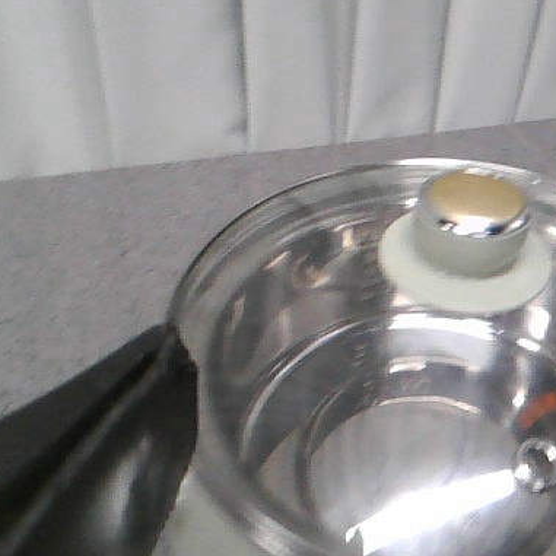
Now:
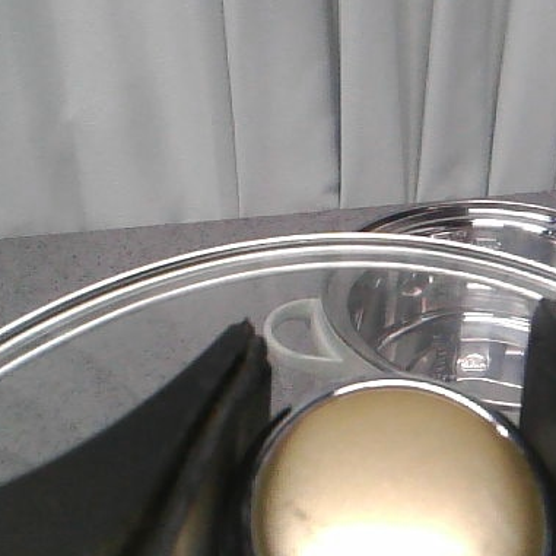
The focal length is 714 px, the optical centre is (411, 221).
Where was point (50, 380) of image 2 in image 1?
out of view
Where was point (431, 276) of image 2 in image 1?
moved
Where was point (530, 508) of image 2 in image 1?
moved
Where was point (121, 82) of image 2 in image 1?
out of view
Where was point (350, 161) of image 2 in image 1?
[258, 93]
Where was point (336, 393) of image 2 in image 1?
moved
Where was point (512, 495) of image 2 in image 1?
moved
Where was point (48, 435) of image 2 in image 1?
out of view
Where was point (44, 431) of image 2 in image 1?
out of view
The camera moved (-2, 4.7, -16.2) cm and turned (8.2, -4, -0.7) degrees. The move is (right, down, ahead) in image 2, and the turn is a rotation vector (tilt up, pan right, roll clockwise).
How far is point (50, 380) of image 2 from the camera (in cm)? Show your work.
Match in image 1: out of view, so can't triangulate
Estimated depth ≈ 55.0 cm
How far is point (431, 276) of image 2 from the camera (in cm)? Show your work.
Match in image 1: it moved, so can't triangulate
Estimated depth ≈ 23.6 cm
